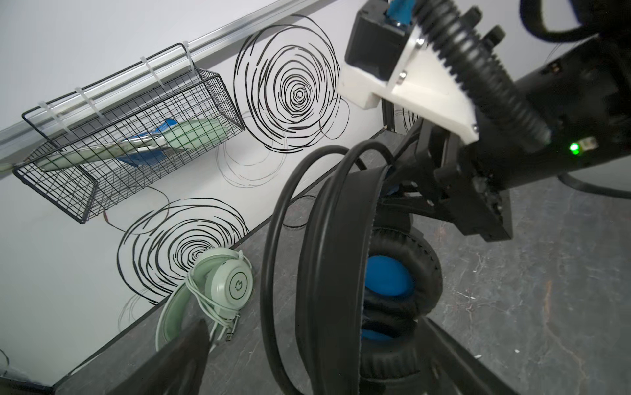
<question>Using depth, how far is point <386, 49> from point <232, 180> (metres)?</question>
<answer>0.549</answer>
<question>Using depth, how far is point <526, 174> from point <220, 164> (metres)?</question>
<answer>0.579</answer>
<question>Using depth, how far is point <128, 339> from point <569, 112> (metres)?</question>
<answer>0.791</answer>
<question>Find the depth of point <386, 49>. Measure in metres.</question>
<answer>0.121</answer>
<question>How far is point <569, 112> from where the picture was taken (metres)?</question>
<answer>0.102</answer>
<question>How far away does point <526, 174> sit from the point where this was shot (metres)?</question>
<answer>0.124</answer>
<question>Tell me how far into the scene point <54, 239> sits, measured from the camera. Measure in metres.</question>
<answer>0.444</answer>
